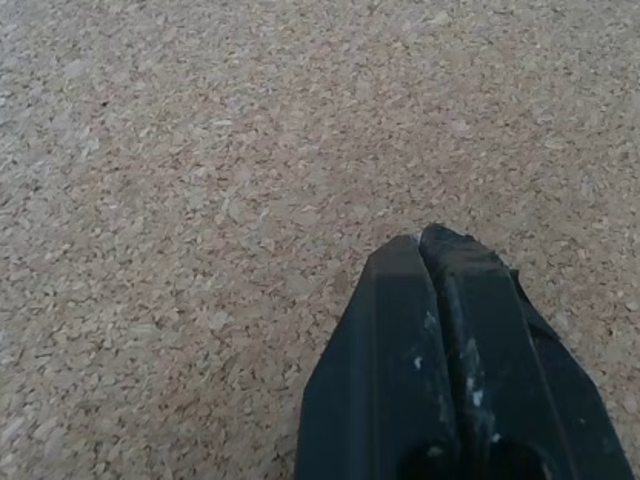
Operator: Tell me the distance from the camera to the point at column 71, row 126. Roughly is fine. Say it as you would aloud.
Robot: one hundred twenty-eight millimetres
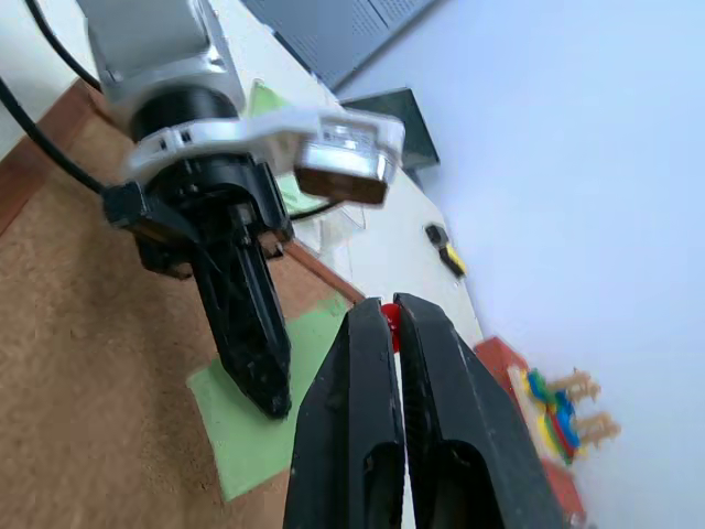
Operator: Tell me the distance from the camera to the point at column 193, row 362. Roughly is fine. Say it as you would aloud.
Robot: two hundred eighteen millimetres
